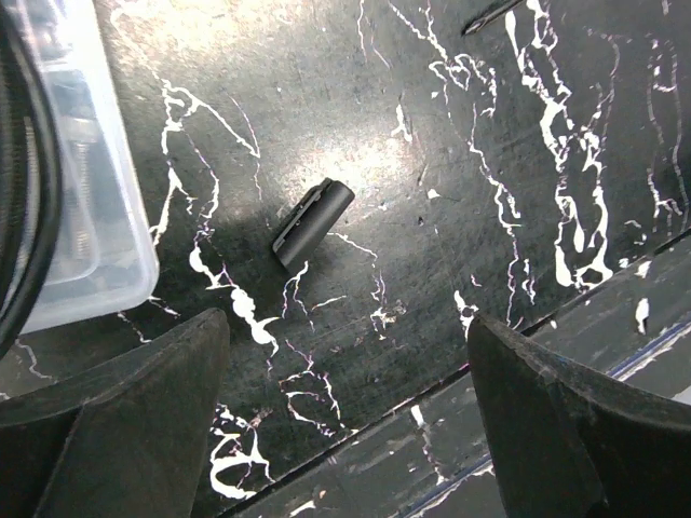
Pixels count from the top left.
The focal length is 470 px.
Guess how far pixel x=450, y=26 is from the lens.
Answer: approx. 20 cm
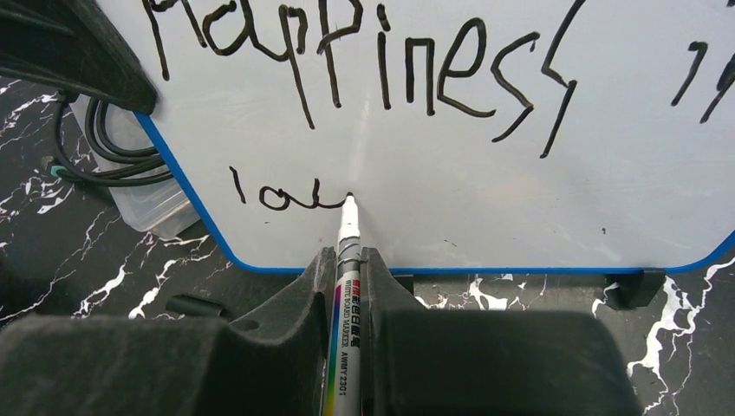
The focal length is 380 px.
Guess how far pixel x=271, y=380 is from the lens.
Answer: approx. 5 cm
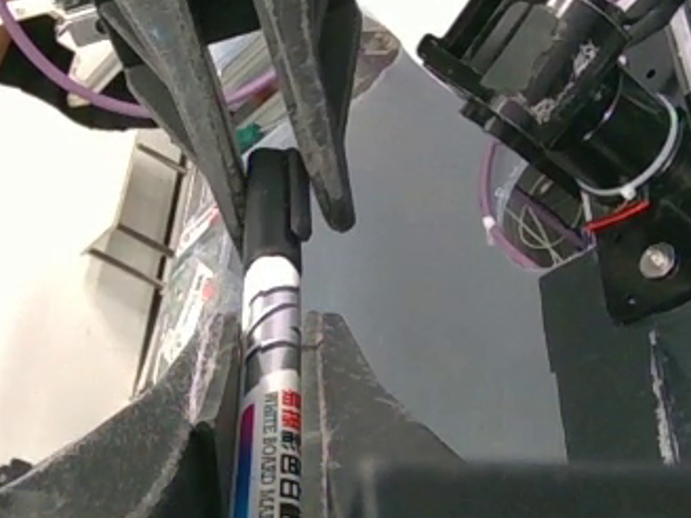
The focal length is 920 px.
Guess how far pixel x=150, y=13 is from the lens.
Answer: approx. 18 cm
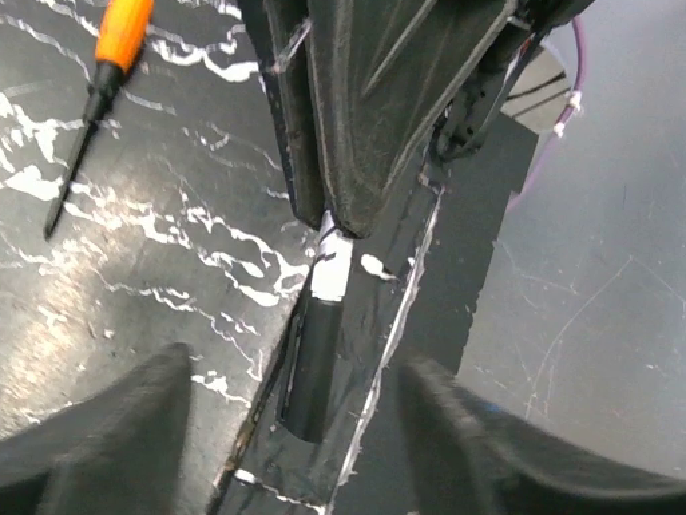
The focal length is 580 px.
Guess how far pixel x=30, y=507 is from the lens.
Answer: approx. 6 cm
